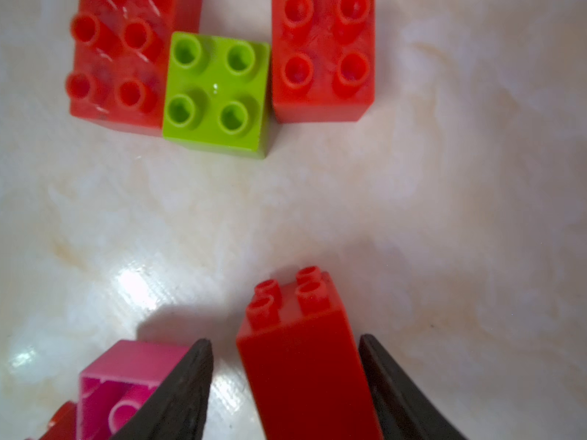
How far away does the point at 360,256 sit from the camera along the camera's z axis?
0.327ft

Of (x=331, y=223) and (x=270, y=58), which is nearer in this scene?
(x=270, y=58)

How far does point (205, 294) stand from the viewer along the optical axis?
101 millimetres

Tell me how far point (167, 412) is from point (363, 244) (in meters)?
0.079

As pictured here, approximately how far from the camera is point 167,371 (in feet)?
0.277

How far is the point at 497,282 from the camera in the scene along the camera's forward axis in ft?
0.329

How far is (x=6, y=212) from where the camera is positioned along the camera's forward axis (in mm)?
99

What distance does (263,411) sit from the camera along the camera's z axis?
78 mm

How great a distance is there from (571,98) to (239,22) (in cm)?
12.7

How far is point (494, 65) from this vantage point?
0.305ft

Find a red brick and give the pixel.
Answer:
[303,362]

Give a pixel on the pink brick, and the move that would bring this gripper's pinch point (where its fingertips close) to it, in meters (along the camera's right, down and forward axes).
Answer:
(121, 381), offset (-0.058, 0.006, -0.010)

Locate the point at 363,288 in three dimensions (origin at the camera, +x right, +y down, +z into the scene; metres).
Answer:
(0.028, 0.025, 0.101)

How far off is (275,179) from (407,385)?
7.4 centimetres

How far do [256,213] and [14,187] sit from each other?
0.102m

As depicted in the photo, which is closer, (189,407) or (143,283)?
(189,407)

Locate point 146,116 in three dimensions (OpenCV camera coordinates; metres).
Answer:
(-0.048, -0.032, 0.078)

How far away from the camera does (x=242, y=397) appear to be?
10.5cm
